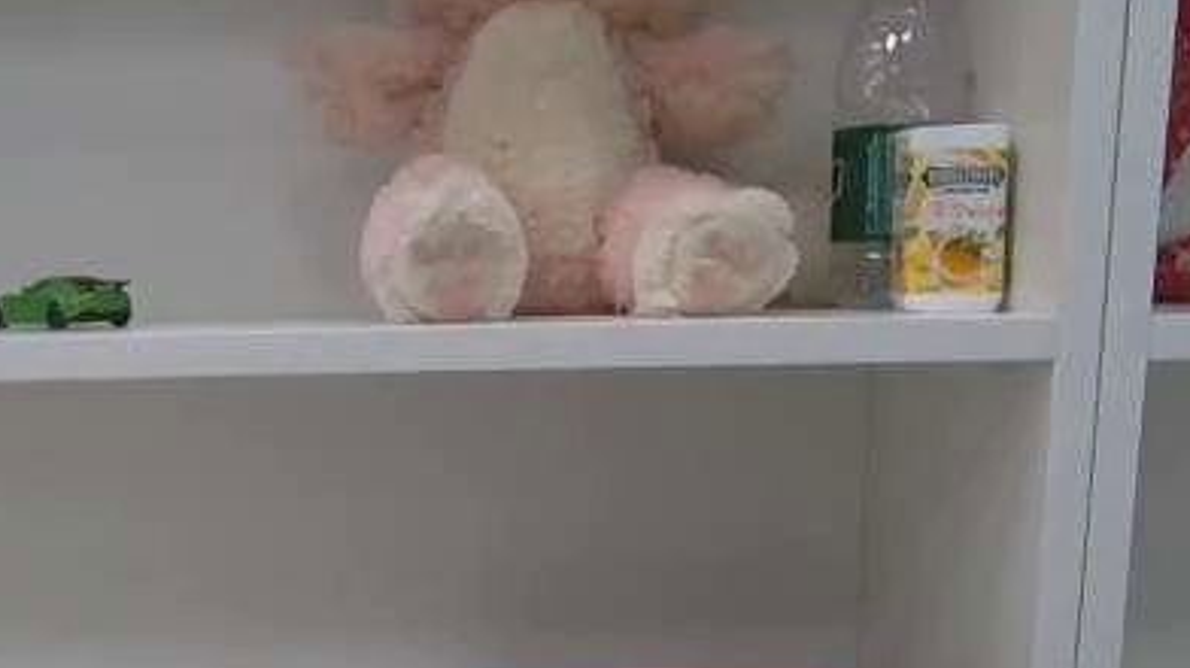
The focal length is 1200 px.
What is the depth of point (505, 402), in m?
0.724
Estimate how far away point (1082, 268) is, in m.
0.472
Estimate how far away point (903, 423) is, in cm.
66.2
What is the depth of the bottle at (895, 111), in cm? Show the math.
Real span ≈ 5.7 cm
Opposite edges: (835, 109), (962, 115)
Span in pixels = sqrt((962 - 835)^2 + (115 - 109)^2) = 127 px
Distance = focal length * real span / span in pixels = 1200 * 5.7 / 127 = 53.9 cm
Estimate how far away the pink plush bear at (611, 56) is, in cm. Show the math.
Real span ≈ 23.3 cm
Opposite edges: (304, 64), (781, 52)
Span in pixels = sqrt((781 - 304)^2 + (64 - 52)^2) = 477 px
Distance = focal length * real span / span in pixels = 1200 * 23.3 / 477 = 58.6 cm
